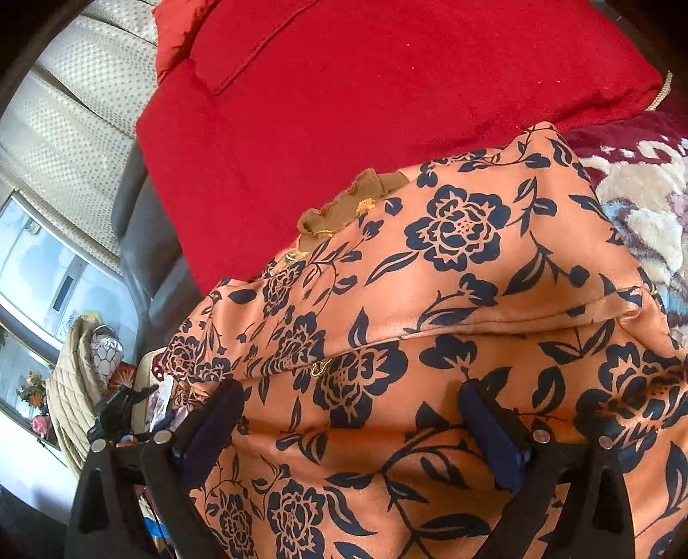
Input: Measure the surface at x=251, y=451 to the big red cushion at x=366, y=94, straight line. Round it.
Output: about 36 centimetres
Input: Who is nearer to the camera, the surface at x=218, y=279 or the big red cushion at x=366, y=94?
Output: the big red cushion at x=366, y=94
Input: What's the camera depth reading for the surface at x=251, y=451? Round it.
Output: about 17 centimetres
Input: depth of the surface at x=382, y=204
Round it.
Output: about 21 centimetres
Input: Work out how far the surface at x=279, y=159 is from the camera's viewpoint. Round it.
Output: about 31 centimetres
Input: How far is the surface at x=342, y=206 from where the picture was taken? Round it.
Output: about 29 centimetres
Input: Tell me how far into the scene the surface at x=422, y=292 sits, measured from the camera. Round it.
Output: about 14 centimetres
